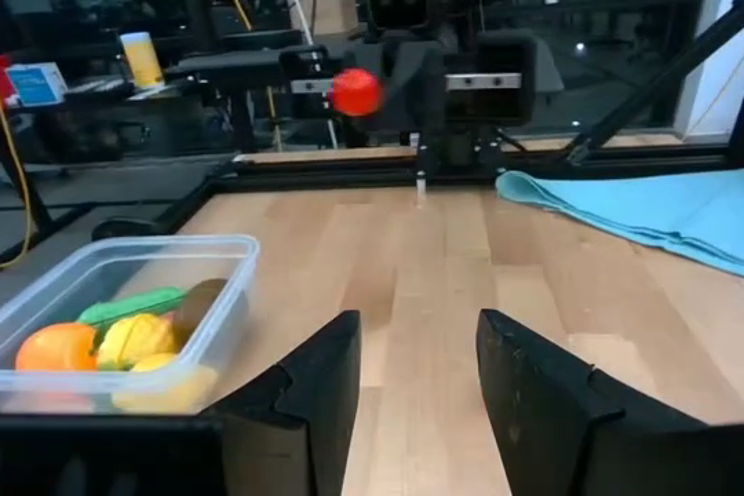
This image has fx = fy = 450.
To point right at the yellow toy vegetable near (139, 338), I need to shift 184 mm left and 111 mm down.
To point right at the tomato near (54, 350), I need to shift 239 mm left and 114 mm down.
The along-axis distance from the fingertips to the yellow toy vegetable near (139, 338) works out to 180 mm.
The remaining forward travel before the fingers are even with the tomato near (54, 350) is 169 mm.
